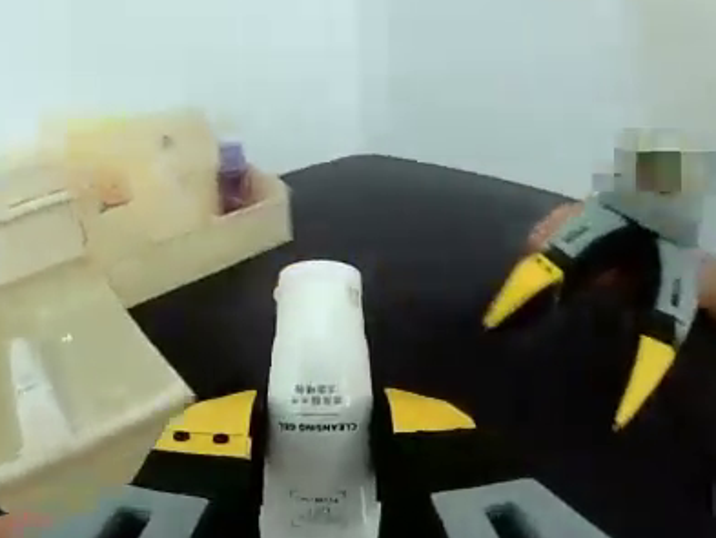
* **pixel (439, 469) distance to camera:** 7.2 cm
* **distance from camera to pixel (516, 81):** 53.6 cm
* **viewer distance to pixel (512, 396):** 23.1 cm
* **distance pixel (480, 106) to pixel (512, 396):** 52.3 cm
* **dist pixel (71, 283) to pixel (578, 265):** 36.2 cm
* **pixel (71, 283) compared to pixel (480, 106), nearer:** Pixel (71, 283)
